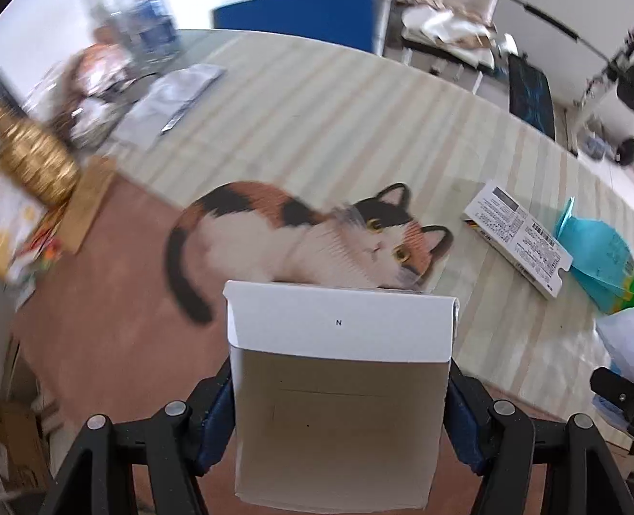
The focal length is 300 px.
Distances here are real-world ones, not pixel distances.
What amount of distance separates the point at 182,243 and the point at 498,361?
0.357m

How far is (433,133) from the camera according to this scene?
1.167 ft

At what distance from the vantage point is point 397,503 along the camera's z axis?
0.079m

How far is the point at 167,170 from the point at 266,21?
60.9cm

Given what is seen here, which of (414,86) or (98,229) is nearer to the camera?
(98,229)

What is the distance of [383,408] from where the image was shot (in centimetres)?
8.5

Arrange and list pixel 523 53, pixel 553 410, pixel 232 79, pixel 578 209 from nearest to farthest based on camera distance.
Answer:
pixel 553 410 < pixel 578 209 < pixel 232 79 < pixel 523 53

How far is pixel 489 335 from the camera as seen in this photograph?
0.256 meters

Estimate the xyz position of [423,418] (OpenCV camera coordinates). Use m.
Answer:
(0.035, 0.054, 0.084)

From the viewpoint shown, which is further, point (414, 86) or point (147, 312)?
point (414, 86)

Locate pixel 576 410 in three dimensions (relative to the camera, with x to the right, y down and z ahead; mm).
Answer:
(293, 173, 206)

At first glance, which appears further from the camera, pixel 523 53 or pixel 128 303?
pixel 523 53

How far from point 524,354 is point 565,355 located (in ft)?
0.221

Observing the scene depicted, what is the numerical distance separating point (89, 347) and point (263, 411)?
311mm

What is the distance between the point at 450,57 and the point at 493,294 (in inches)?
45.69

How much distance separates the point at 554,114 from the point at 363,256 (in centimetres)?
211.6

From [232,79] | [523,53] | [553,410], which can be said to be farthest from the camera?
[523,53]

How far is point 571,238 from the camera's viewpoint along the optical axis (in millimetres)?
285

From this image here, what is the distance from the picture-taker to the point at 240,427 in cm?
8.9

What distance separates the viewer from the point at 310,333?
0.278 ft

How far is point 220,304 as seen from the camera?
0.916 ft

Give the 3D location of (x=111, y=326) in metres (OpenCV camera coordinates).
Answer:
(-0.235, 0.074, 0.272)

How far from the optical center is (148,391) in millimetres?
247
